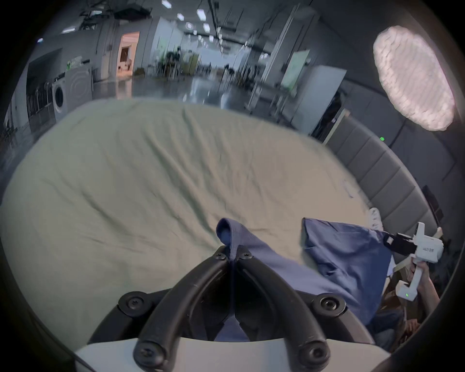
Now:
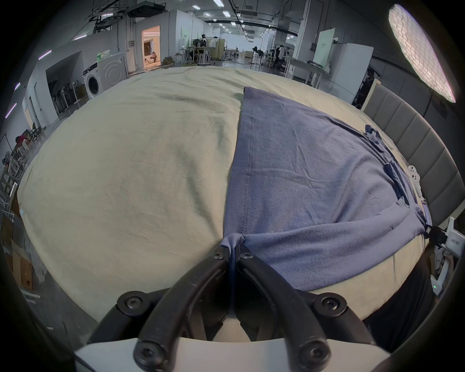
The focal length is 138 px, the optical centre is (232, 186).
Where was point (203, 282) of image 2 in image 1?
on the gripper
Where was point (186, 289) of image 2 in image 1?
on the gripper
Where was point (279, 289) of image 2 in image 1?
on the gripper
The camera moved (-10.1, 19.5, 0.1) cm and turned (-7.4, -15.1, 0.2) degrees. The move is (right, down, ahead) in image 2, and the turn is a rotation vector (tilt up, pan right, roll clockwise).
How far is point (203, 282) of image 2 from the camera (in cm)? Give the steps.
In image 1: it moves with the camera, so can't triangulate
Estimated depth ≈ 6.0 cm
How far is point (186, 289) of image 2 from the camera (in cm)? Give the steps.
In image 1: it moves with the camera, so can't triangulate
Estimated depth ≈ 5.3 cm
